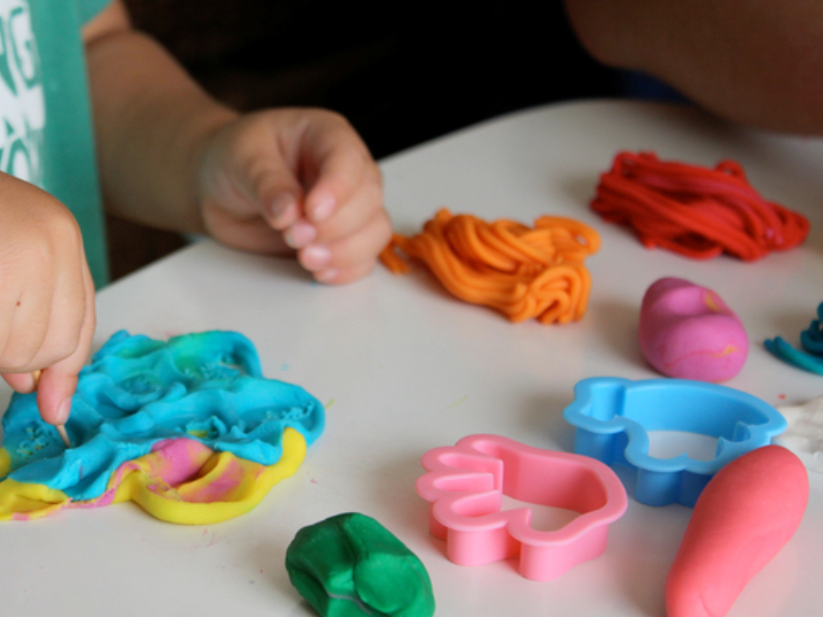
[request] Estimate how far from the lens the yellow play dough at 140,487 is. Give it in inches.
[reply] 15.6 inches.
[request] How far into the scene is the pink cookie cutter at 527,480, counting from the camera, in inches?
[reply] 15.8 inches.
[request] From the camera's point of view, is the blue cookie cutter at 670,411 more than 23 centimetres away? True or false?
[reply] True.
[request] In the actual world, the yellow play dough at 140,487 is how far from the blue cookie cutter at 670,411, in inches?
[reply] 6.7 inches.
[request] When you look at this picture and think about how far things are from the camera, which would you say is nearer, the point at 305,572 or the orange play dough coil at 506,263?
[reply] The point at 305,572.
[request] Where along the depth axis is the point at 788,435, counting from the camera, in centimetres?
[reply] 42.0 centimetres.
